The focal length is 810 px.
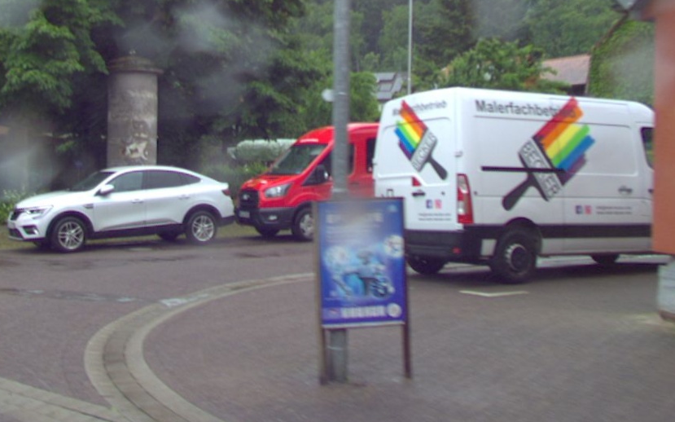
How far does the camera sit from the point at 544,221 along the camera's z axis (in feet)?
36.0

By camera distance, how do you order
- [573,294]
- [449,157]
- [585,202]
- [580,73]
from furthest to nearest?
1. [580,73]
2. [585,202]
3. [449,157]
4. [573,294]

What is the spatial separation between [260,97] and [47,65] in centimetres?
691

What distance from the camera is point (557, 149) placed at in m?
11.2

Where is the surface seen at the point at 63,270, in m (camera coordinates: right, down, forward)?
(-4.20, 0.90, 12.05)

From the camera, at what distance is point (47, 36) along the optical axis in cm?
1794

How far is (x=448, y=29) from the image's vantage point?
249 ft

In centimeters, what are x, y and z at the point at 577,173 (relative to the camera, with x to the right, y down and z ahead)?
(312, -49, 1134)

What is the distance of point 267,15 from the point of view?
24195mm

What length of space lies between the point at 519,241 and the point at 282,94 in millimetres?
18837

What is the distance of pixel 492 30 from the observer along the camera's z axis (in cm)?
7437

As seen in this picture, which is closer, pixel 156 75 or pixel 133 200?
pixel 133 200

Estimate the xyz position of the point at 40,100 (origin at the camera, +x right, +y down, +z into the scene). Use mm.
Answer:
(-7433, -2666, 19423)

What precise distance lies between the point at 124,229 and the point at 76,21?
8065 millimetres

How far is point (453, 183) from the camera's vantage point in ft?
34.5

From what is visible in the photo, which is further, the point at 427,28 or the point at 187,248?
the point at 427,28

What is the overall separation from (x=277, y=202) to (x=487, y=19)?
214ft

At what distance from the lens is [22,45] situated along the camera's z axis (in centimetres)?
1767

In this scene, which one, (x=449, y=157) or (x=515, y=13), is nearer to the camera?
(x=449, y=157)

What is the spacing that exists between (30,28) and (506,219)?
38.9 ft

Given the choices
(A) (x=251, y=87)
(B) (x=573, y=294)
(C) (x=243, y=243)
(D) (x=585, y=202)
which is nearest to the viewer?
(B) (x=573, y=294)

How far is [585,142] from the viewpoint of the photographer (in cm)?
1151

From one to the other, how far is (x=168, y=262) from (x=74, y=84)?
35.0ft
